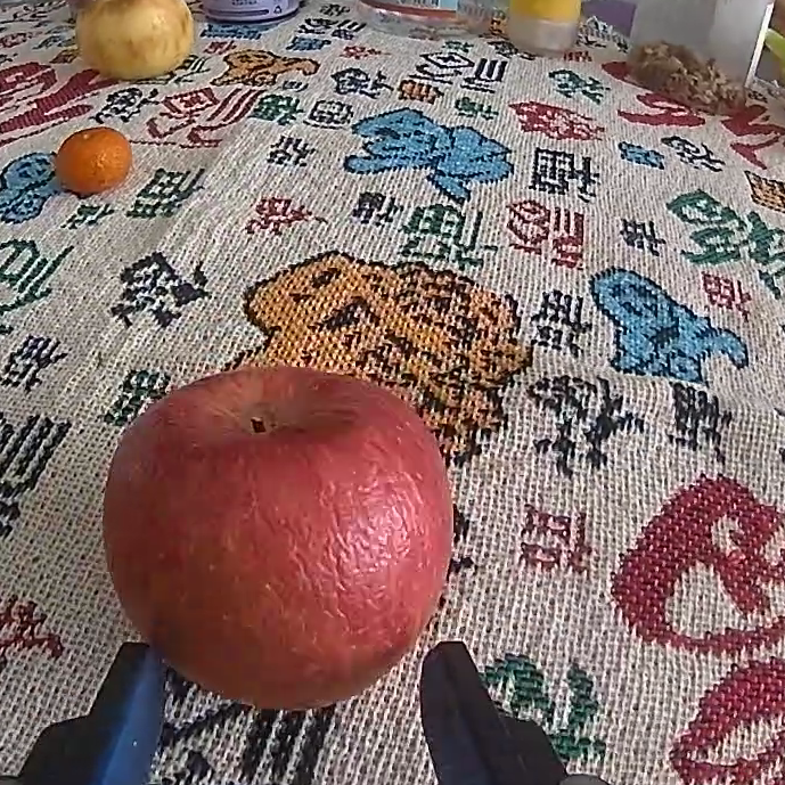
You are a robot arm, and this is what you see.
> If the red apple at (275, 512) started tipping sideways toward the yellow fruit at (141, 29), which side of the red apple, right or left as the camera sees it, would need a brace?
left
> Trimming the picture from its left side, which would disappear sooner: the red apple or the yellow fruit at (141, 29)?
the yellow fruit
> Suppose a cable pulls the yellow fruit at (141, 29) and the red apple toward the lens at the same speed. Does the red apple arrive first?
yes
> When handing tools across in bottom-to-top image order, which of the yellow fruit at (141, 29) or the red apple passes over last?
the yellow fruit
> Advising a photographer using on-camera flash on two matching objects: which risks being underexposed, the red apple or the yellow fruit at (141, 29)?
the yellow fruit
